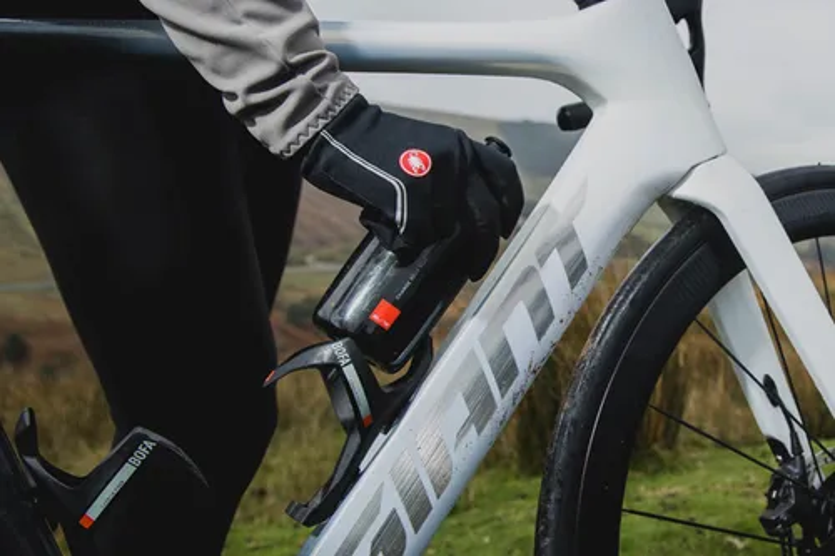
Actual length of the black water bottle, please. 177 mm
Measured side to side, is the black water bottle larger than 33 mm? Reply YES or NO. YES
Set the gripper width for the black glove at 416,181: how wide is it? 89 mm
